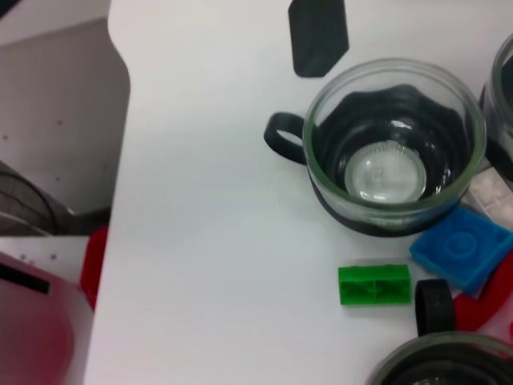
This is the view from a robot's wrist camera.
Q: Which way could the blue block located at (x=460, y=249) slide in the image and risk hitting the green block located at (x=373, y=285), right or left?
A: Left.
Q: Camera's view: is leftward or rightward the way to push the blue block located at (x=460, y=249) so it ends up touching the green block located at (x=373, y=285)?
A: Leftward.
